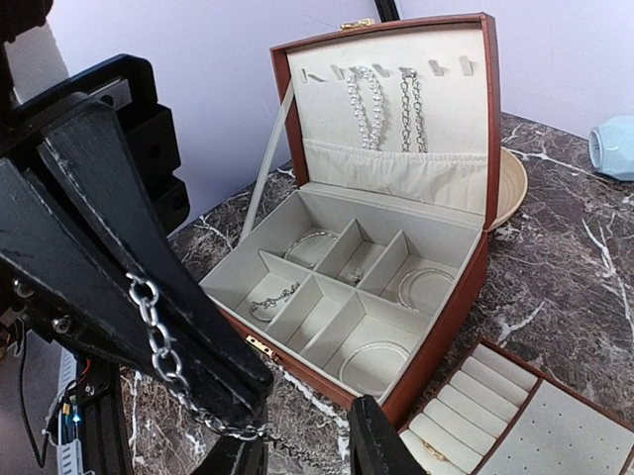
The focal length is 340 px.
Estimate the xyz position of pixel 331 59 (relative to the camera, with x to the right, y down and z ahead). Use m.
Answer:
(0.023, -0.174, 0.300)

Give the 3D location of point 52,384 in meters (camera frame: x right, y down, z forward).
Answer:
(-0.390, 0.223, 0.382)

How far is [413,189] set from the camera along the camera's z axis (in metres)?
0.303

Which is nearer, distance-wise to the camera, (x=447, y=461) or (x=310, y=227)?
(x=447, y=461)

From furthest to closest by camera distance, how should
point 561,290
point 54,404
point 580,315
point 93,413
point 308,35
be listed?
point 308,35 → point 54,404 → point 93,413 → point 561,290 → point 580,315

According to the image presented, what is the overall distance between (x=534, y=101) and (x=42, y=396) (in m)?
0.912

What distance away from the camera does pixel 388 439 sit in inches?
2.63

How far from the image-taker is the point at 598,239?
0.851 ft

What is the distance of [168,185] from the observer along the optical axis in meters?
0.120

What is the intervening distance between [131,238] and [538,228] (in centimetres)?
37.1

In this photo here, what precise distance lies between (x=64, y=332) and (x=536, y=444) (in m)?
0.254

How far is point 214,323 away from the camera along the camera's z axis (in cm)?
6.1

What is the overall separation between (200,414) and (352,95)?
307 mm

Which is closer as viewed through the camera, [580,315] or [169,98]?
[580,315]

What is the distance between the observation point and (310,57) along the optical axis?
316mm

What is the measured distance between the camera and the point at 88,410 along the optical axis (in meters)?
0.329

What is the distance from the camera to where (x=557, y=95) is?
0.395m
